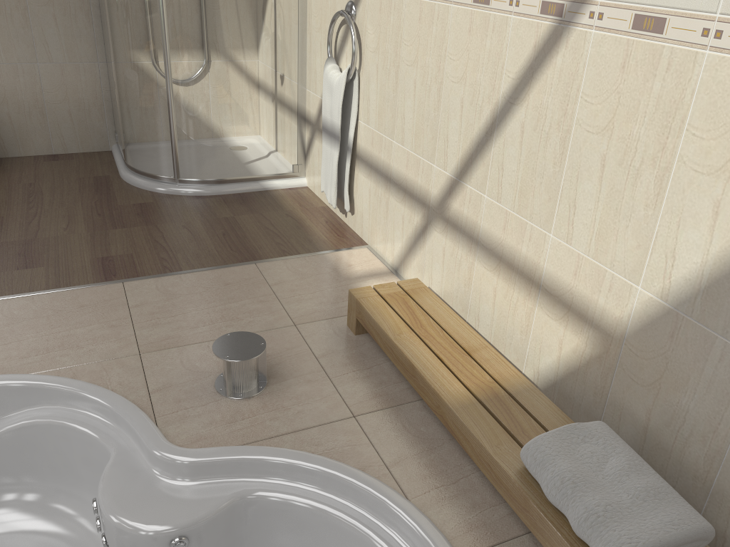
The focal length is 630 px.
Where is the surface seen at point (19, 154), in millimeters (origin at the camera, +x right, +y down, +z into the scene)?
(-1936, -669, 3544)

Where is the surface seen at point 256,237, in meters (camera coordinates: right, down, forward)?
(-0.47, -0.16, 2.75)

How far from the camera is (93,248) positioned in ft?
8.43

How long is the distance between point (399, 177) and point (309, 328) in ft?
2.25

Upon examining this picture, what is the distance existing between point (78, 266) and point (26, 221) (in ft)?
1.83

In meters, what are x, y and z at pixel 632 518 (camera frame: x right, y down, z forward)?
(0.50, 0.46, 1.18)

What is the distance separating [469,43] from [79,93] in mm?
2560

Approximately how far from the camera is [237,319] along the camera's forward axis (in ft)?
7.04

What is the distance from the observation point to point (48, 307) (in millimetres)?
2148

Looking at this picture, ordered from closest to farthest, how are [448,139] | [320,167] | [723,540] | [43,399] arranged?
[723,540], [43,399], [448,139], [320,167]

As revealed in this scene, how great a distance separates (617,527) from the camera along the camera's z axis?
45.7 inches

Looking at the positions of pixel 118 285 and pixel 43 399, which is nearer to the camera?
pixel 43 399

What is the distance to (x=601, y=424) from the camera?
1.41 m

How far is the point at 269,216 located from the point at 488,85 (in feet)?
4.73

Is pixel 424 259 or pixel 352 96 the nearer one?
pixel 424 259

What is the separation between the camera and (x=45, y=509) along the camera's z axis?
1.84 metres

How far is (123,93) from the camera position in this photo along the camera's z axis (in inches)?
122

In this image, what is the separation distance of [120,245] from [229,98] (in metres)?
0.91

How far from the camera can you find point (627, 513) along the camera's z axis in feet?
3.91

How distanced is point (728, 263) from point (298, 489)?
1.08 metres

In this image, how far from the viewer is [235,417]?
5.58ft

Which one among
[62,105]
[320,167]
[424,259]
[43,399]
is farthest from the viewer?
[62,105]

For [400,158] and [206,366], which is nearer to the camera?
[206,366]
